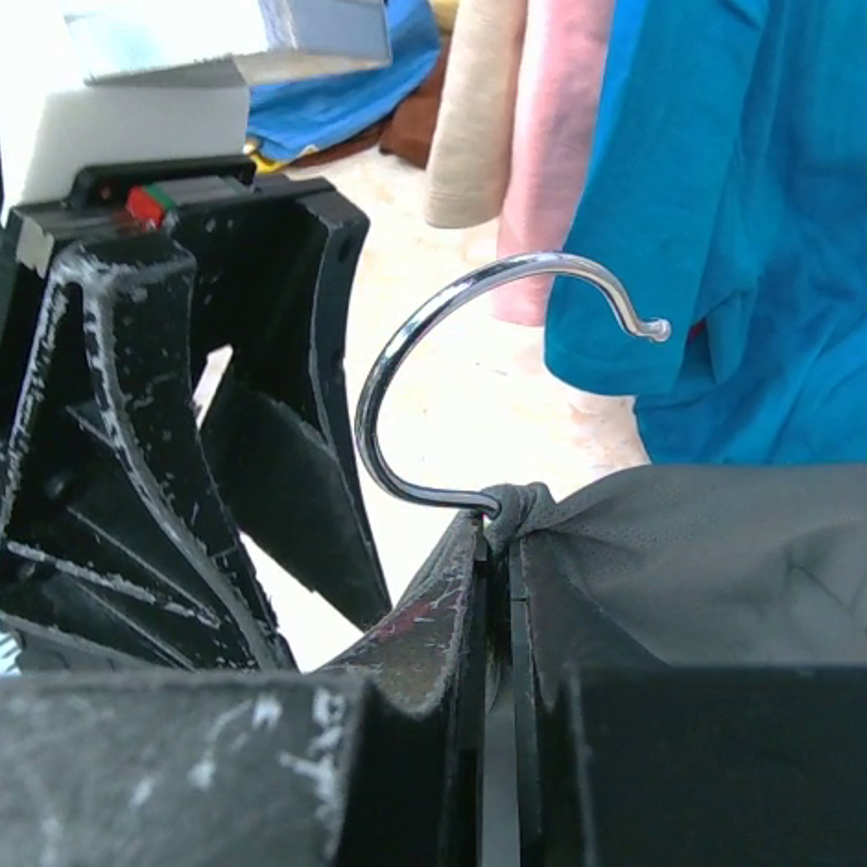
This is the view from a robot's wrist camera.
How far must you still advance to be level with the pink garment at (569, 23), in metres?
0.223 metres or so.

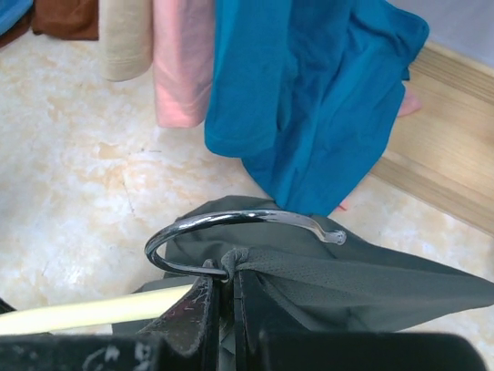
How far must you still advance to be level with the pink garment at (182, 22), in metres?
0.196 metres or so.

